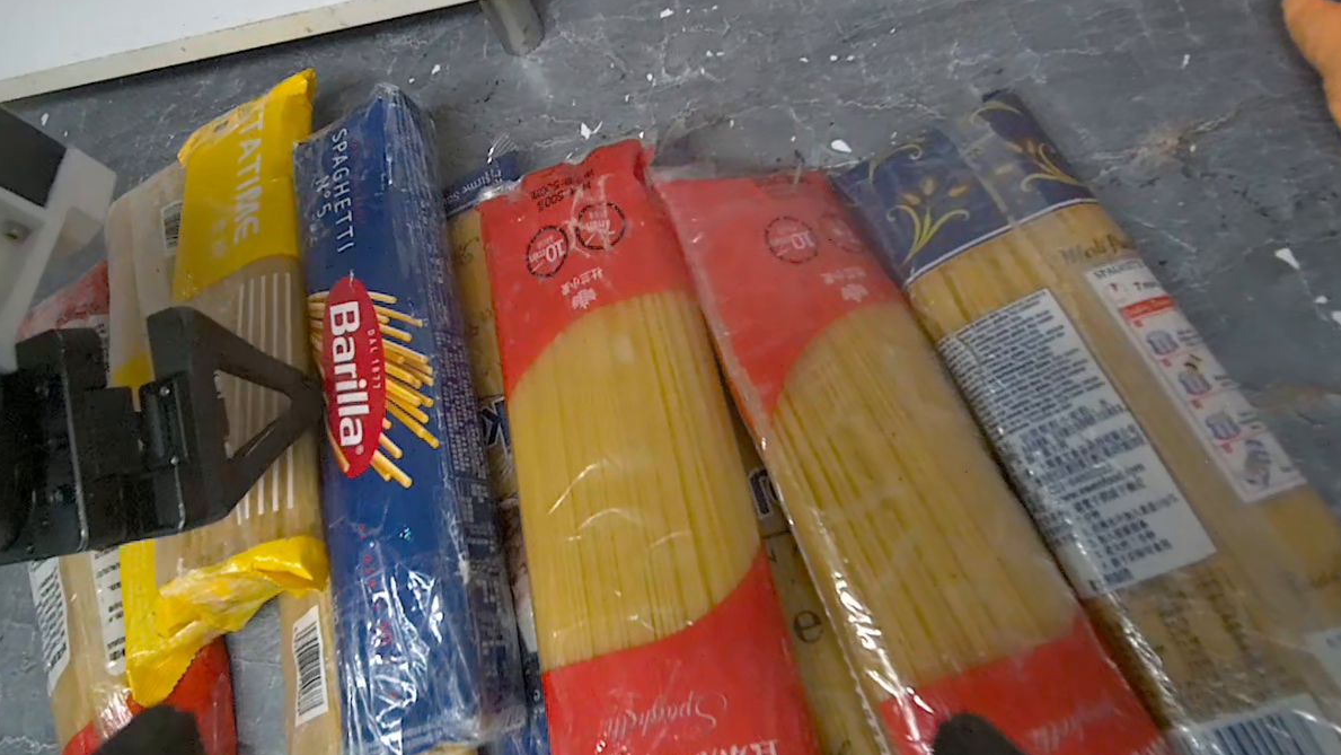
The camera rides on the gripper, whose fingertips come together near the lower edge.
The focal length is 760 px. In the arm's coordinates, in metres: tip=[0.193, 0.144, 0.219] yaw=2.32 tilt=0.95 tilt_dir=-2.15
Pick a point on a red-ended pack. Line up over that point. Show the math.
Red-ended pack: at (638, 455)
Spot straight below the gripper: (718, 711)
Gap right in the image ≈ -0.020 m
Gap up in the image ≈ 0.074 m
Image right, in the arm's axes = (cos(yaw), sin(yaw)) = (cos(2.32), sin(2.32)) = (-0.681, 0.732)
Image up, in the arm's axes = (-sin(yaw), cos(yaw)) = (-0.732, -0.681)
Move = gap right × image right + gap up × image up = -0.020 × (-0.681, 0.732) + 0.074 × (-0.732, -0.681) = (-0.041, -0.065) m
Goal = tip + move = (0.193, 0.144) + (-0.041, -0.065) = (0.152, 0.079) m
Distance to move = √((-0.041)² + (-0.065)²) = 0.077 m
Lined up before the move (within 0.02 m)? 0.077 ≥ 0.02, so no
